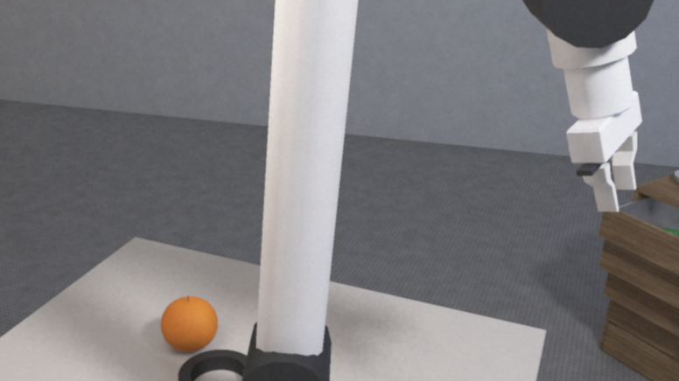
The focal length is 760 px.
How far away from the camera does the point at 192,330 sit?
1072 mm

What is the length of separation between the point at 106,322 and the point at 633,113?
32.33 inches

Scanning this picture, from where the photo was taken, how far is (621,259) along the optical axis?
2.25 meters

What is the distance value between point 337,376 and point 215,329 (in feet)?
0.62

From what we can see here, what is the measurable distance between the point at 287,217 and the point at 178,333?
0.41 metres

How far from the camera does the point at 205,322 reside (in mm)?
1083

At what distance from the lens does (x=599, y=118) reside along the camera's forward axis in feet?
2.37

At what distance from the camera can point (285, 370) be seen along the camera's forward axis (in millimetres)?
806

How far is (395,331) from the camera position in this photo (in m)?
1.18

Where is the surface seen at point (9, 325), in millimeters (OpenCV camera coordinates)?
(-1109, 454, 2533)

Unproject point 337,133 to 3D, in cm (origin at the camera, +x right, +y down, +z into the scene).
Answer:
(-0.2, -5.5, 72.9)

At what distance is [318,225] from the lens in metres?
0.76

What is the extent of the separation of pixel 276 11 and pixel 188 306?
54.0cm

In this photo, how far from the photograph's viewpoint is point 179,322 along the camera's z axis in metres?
1.07

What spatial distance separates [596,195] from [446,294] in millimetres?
2114

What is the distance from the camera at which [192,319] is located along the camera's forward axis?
3.526 ft

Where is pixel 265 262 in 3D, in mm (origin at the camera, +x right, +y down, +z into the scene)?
(-77, 75, 790)
